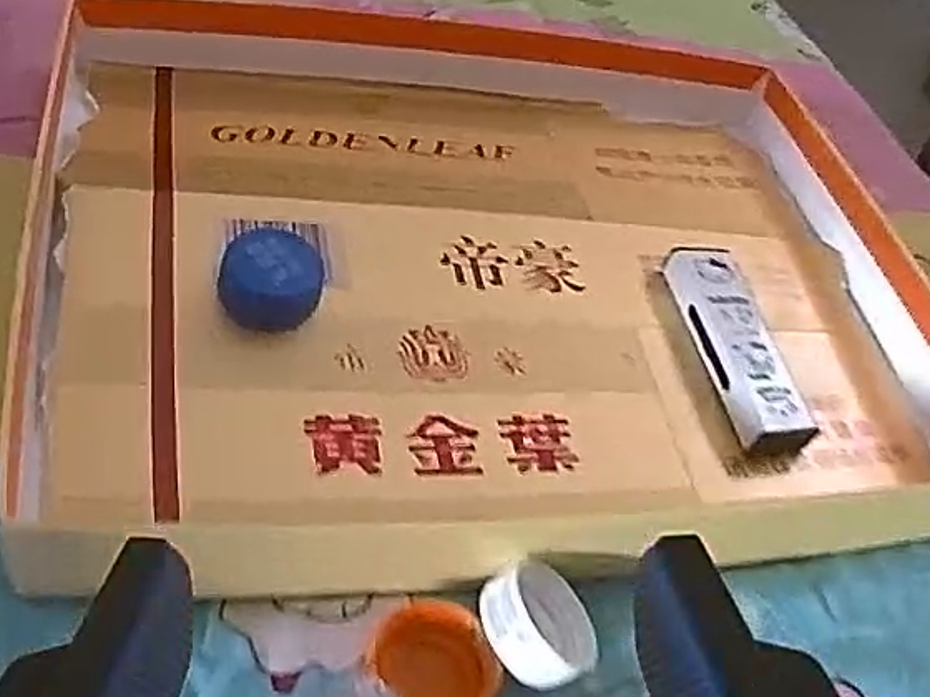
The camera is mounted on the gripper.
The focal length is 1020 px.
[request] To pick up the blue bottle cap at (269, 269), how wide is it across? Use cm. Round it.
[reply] 3 centimetres or so.
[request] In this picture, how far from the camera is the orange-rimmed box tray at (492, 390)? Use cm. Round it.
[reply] Estimated at 30 centimetres.
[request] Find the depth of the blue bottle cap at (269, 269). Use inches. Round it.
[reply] I'd say 11 inches.
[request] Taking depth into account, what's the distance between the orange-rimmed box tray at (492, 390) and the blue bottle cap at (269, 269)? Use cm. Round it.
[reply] Around 7 centimetres, point to point.
